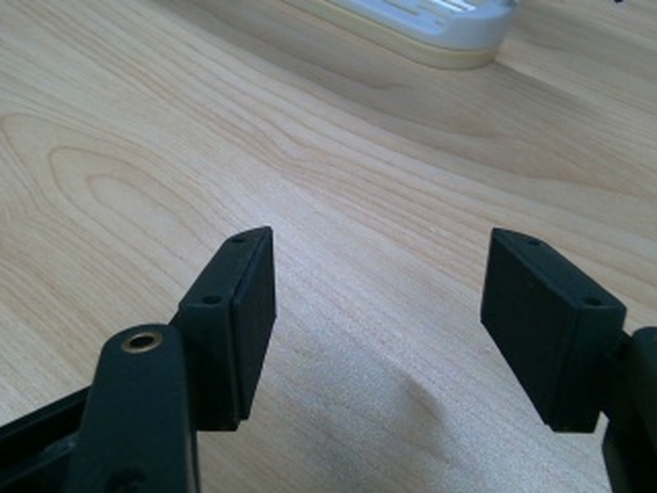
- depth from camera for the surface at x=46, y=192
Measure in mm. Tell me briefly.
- In camera coordinates, the surface at x=46, y=192 has a depth of 154 millimetres.
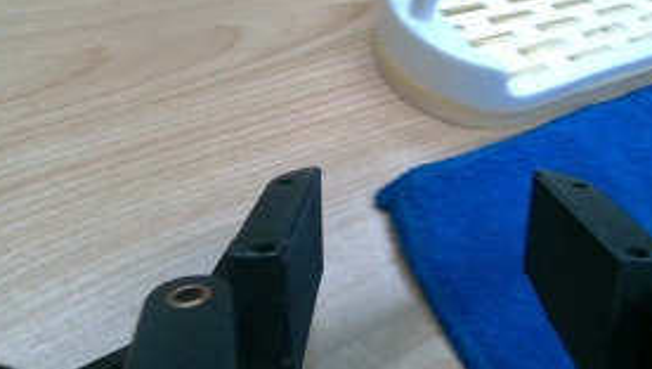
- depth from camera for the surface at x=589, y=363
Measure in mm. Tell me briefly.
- In camera coordinates, the surface at x=589, y=363 has a depth of 75 millimetres.
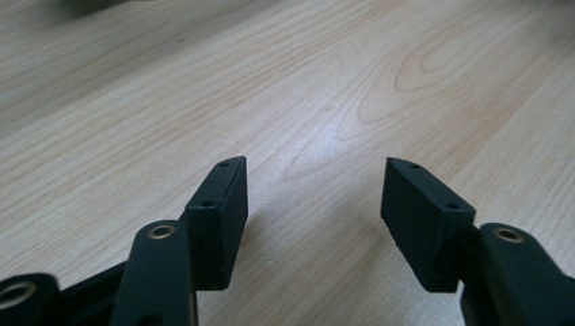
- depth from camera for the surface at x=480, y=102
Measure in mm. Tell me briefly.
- In camera coordinates, the surface at x=480, y=102 has a depth of 147 millimetres.
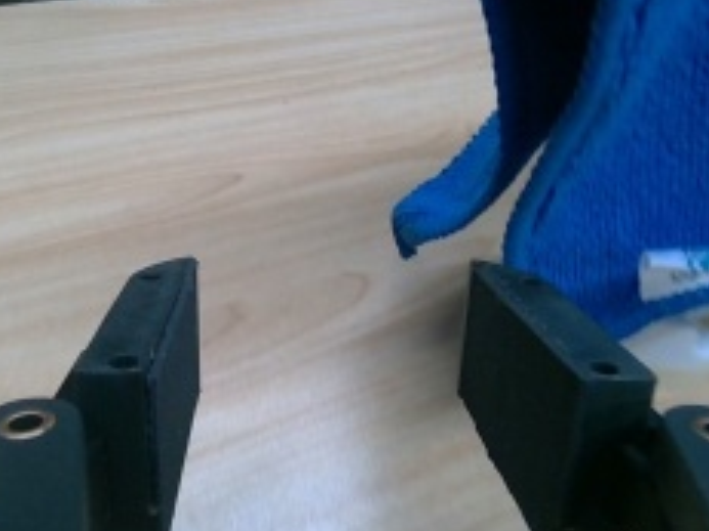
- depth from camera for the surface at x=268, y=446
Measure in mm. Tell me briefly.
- In camera coordinates, the surface at x=268, y=446 has a depth of 165 millimetres.
